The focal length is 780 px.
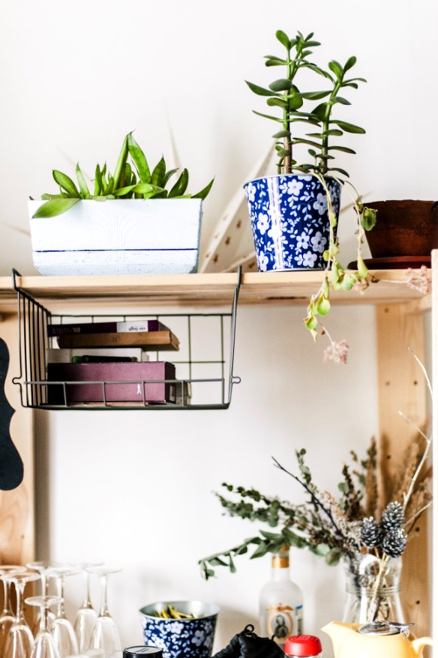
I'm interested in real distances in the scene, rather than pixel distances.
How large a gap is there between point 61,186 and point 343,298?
51 centimetres

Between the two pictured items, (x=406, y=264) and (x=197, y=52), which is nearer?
(x=406, y=264)

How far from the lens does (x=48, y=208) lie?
1156 mm

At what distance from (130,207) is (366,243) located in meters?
0.52

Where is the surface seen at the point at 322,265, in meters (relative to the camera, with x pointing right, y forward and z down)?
(0.16, 1.19, -0.10)

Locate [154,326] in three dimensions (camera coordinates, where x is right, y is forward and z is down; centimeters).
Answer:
(-10, 126, 0)

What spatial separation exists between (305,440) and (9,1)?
40.0 inches

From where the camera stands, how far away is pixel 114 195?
1.18m

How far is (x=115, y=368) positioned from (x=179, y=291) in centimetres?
16

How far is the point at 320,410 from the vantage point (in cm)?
148

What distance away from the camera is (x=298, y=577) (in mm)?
1467

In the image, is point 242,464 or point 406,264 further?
point 242,464

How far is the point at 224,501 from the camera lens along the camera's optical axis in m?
1.36

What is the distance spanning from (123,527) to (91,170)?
2.23 feet

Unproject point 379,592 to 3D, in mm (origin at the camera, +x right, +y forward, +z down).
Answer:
(258, 1255, 424)

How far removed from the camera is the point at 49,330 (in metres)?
1.29

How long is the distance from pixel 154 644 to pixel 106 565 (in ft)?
0.71

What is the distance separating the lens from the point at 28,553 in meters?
1.43

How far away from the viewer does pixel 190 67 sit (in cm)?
151

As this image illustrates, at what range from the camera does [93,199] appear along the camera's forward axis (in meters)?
1.16
